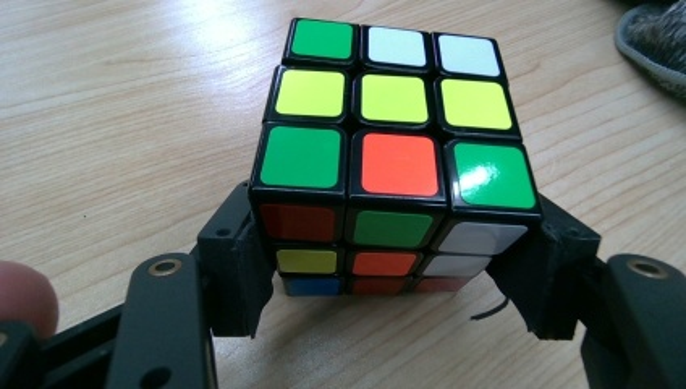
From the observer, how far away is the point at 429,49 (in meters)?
0.085

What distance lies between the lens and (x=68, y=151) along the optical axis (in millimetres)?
137

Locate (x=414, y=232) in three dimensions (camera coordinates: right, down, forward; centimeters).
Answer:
(1.4, 0.8, 7.0)

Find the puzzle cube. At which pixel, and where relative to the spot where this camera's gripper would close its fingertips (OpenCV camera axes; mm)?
[392,162], offset (0, -8, -44)

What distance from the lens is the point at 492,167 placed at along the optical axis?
0.069 m

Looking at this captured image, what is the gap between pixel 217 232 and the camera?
7.1 cm

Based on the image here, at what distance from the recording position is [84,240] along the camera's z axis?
0.118 metres

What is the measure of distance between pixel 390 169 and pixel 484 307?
2.78 inches

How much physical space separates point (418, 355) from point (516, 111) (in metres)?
0.117

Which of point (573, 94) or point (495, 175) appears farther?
point (573, 94)

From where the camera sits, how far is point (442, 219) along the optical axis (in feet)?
0.218

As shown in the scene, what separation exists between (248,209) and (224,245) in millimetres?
14

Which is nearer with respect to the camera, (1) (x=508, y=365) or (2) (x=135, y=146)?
(1) (x=508, y=365)

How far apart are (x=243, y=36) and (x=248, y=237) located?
0.468 feet

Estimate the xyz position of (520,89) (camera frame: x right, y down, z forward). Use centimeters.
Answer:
(8.5, -5.0, 16.7)

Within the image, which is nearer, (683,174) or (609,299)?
(609,299)

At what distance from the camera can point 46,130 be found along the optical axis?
14.2cm

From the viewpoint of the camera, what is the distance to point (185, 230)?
121 mm
